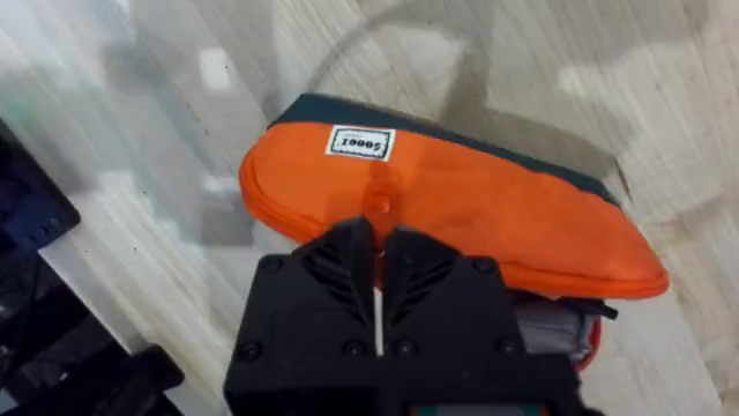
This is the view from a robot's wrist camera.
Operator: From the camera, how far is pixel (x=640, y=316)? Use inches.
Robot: 11.5
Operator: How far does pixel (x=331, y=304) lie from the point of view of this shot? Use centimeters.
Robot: 12.4
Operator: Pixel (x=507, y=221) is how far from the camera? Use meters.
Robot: 0.220
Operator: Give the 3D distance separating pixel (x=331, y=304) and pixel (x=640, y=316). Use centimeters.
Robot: 26.3
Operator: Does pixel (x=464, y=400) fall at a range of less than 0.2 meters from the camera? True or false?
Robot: True.
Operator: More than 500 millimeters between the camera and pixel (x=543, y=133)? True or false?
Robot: False.
